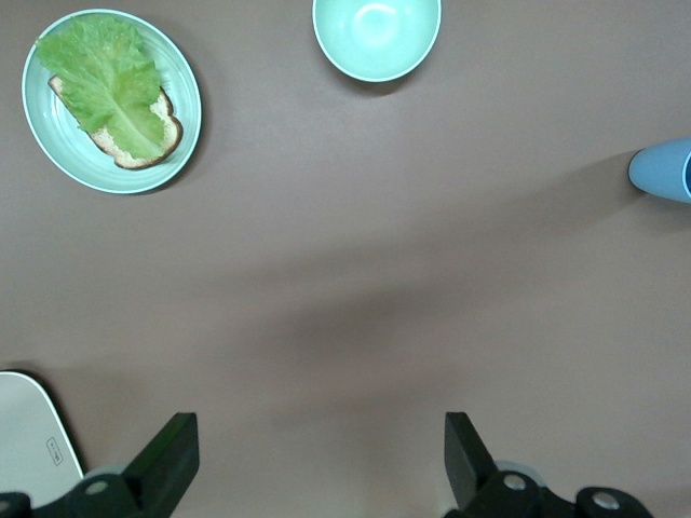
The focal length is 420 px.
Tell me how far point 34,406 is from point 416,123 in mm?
641

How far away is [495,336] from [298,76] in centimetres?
42.5

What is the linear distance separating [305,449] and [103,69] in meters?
0.552

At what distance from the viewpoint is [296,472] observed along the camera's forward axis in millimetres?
620

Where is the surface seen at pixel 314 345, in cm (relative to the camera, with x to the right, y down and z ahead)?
(-4.7, 11.3, 57.5)

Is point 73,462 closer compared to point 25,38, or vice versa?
point 25,38

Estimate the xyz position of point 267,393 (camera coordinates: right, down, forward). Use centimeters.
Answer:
(-11.5, 18.3, 58.9)

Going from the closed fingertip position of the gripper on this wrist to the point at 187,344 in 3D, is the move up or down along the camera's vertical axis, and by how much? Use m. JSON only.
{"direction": "down", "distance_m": 0.049}

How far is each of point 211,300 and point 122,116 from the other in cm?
24.4

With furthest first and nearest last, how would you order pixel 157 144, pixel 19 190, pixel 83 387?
pixel 83 387 → pixel 19 190 → pixel 157 144

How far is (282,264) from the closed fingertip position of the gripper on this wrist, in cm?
39.7

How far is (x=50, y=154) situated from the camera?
0.487 meters

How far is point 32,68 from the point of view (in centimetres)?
47.5

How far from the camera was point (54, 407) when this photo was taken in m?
0.586

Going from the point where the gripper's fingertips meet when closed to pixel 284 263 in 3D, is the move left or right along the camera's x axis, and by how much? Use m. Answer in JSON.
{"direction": "left", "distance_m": 0.074}

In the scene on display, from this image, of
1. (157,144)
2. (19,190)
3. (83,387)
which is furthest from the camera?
(83,387)

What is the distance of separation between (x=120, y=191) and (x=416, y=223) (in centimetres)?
36.6

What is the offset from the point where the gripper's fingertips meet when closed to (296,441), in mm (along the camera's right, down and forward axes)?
(-66, 198, 444)

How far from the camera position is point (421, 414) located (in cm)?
60.3

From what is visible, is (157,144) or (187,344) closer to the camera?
(157,144)

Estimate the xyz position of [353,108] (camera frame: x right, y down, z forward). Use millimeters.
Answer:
(6, -189, 507)

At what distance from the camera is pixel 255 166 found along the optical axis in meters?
0.520

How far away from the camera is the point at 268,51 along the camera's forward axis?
0.490 meters

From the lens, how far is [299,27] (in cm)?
48.5

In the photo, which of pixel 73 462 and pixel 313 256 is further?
pixel 73 462

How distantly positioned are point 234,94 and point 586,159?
1.462 ft

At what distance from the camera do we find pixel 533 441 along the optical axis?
618 mm
